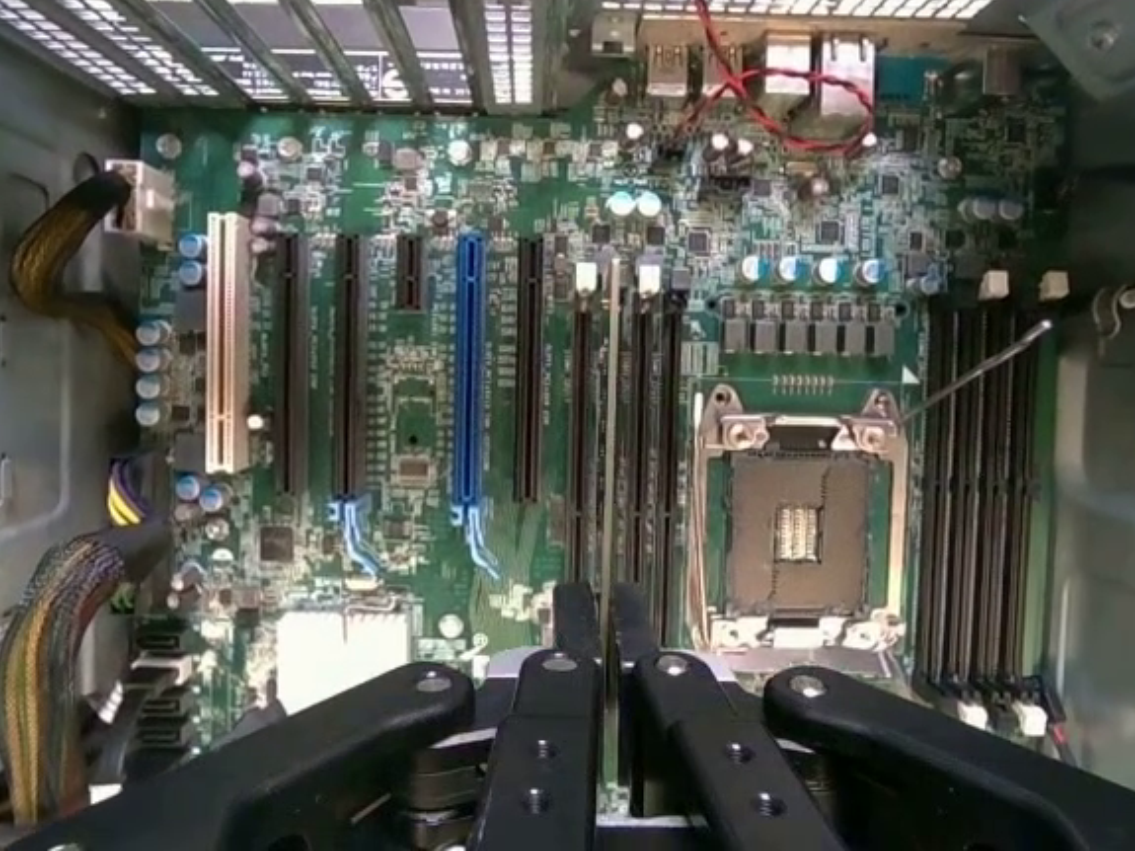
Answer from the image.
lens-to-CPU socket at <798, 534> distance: 27cm.
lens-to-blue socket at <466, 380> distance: 26cm.
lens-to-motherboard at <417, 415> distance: 27cm.
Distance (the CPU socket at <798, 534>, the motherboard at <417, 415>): 14cm.
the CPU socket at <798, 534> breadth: 8cm.
